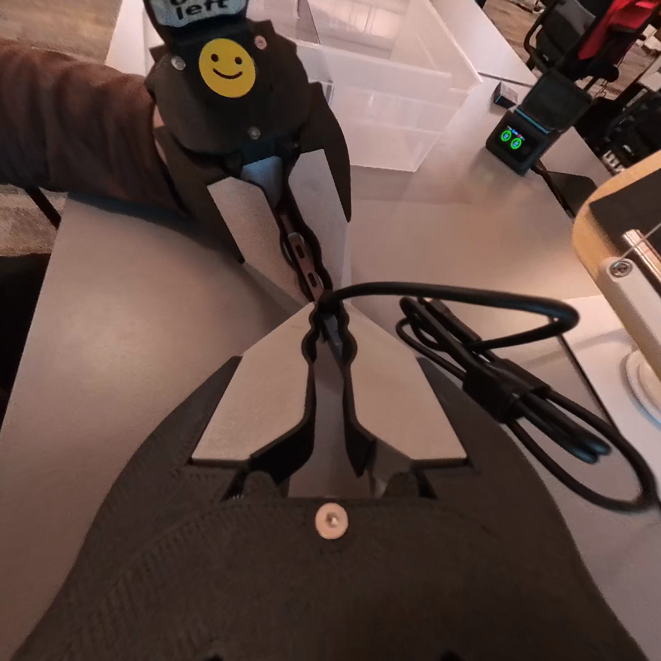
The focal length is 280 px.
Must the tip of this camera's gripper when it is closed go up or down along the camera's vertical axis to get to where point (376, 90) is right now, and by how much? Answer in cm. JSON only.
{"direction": "up", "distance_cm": 20.5}

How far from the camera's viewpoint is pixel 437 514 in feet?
0.167

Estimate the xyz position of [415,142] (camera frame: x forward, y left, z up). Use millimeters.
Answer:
(311, -95, 211)

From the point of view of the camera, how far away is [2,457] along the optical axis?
0.151 metres

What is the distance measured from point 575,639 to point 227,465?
2.49 inches

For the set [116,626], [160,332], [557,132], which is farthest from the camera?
[557,132]

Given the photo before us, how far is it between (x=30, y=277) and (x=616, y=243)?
2.001 feet

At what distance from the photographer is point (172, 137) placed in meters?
0.135

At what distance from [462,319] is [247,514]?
26.5 cm

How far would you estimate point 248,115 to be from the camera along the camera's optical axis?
0.137m

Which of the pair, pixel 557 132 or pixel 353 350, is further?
pixel 557 132

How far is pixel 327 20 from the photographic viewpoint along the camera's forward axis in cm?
35.1

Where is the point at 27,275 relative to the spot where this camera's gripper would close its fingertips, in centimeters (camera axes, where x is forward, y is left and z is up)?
(19.4, 37.8, 5.4)

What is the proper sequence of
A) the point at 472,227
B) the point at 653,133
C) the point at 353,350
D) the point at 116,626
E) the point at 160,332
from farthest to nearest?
the point at 653,133
the point at 472,227
the point at 160,332
the point at 353,350
the point at 116,626

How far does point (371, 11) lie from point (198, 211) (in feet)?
1.376

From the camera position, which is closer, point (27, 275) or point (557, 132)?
point (27, 275)

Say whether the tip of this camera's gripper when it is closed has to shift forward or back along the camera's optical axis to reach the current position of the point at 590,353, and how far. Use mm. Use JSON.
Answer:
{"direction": "forward", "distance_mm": 132}

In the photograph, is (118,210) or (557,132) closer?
(118,210)

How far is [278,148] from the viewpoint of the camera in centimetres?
15.1

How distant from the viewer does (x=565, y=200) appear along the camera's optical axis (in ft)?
1.359

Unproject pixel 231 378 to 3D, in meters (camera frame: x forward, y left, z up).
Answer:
(0.086, 0.031, -0.015)

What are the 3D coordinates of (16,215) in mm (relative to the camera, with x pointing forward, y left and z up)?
(984, 1113, 409)

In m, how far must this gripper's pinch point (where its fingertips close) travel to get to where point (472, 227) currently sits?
0.272

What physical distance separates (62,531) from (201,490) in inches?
6.24

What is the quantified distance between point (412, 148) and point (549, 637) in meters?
0.381

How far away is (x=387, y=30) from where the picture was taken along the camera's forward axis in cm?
36.8

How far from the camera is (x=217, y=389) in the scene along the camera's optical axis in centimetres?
8.2
